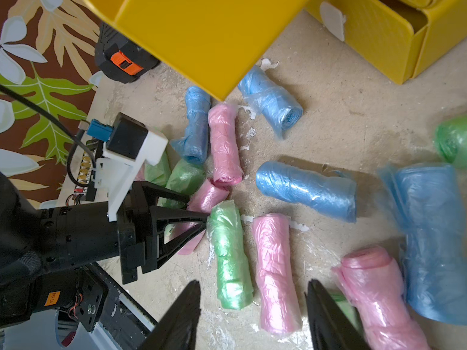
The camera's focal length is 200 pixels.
Which is more near to the fingers, the pink roll at pixel x=280, y=320 or the green roll at pixel x=224, y=223?
A: the pink roll
B: the green roll
=> A: the pink roll
What side-to-side motion aligns the claw with the blue roll at pixel x=286, y=183?
A: 33 mm left
B: 33 mm right
=> B: 33 mm right
If the gripper moves 200 mm in the direction it points, is it still short of the blue roll at pixel x=286, y=183, or not?
A: Yes
B: No
=> B: No
